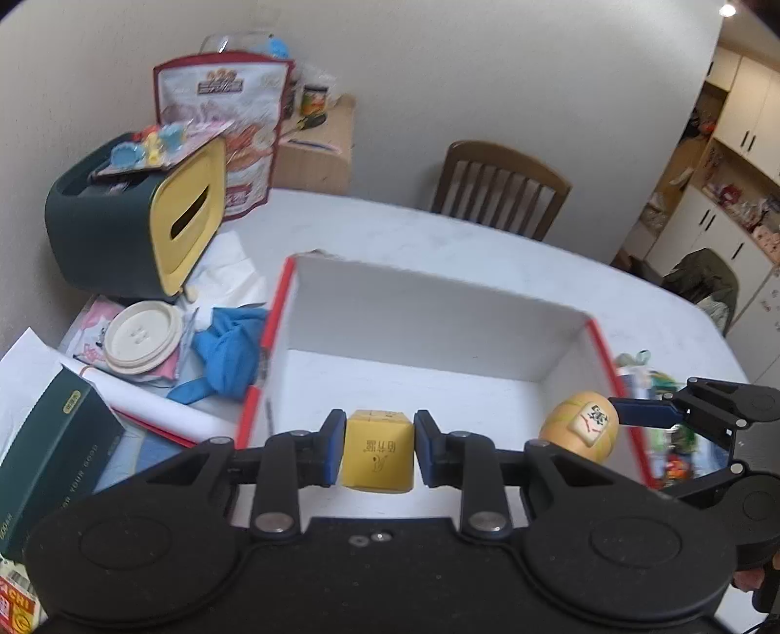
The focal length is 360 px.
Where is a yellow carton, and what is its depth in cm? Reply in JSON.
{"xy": [378, 451], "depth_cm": 14.4}
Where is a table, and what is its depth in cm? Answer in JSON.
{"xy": [488, 239], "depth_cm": 57.9}
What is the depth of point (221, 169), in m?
0.368
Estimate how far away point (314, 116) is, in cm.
72.2
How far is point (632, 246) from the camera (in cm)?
249.9
